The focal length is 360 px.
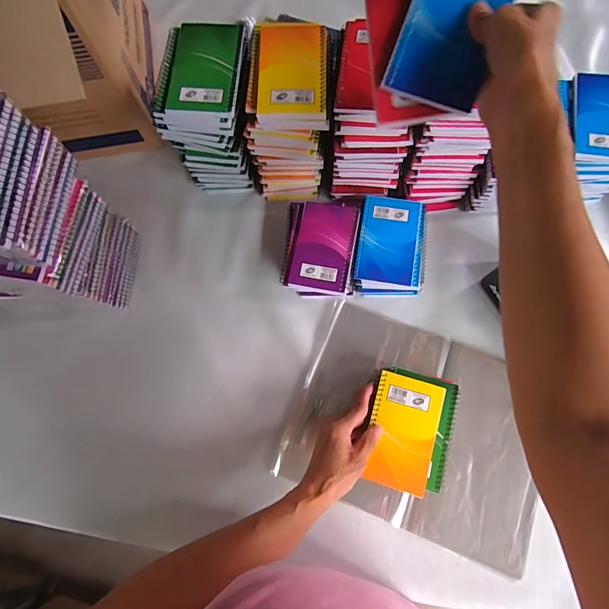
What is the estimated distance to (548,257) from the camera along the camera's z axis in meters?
0.24

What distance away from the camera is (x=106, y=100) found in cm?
52.6

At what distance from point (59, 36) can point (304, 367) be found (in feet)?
1.54

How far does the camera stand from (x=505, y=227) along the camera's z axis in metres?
0.27

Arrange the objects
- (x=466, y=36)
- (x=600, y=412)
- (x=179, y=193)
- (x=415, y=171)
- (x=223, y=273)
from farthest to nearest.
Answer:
1. (x=179, y=193)
2. (x=223, y=273)
3. (x=415, y=171)
4. (x=466, y=36)
5. (x=600, y=412)

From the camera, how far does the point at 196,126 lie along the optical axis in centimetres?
44.8

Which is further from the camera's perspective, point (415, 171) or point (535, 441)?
point (415, 171)

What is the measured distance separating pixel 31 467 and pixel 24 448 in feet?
0.10

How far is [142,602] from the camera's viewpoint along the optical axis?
309 mm

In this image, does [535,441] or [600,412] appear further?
[535,441]

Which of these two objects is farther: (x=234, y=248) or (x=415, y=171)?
(x=234, y=248)

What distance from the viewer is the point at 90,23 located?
434 mm

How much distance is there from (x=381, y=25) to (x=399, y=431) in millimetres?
430

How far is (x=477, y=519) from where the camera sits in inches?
18.25

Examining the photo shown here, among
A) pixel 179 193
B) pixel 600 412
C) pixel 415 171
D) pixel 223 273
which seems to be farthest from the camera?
pixel 179 193

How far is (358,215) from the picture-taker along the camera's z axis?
0.54 metres

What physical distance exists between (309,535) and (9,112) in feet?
1.84

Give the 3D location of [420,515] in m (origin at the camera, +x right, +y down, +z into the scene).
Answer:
(0.150, 0.272, 0.469)

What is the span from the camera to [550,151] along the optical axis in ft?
0.79

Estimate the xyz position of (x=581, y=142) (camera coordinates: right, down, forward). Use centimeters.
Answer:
(37.1, -21.7, 48.6)

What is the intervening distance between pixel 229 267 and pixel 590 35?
782 millimetres

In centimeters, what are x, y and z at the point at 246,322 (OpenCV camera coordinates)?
(-8.7, 2.7, 54.9)

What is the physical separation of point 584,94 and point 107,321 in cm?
76.5
